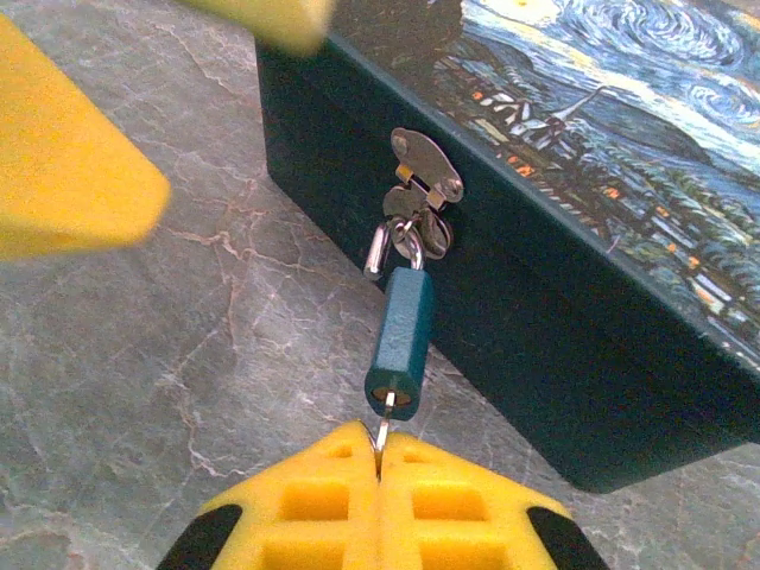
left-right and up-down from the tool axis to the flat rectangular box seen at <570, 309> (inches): right by 1.5, then up by 1.0
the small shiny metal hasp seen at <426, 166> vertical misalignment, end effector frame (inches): up by 2.0
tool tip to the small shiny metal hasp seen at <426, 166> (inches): 2.4
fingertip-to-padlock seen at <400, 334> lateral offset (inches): right by 0.1
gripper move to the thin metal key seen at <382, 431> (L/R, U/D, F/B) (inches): left by 0.0, then up by 0.3, then back by 0.1
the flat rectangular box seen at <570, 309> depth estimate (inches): 3.8
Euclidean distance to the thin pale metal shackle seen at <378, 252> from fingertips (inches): 1.7
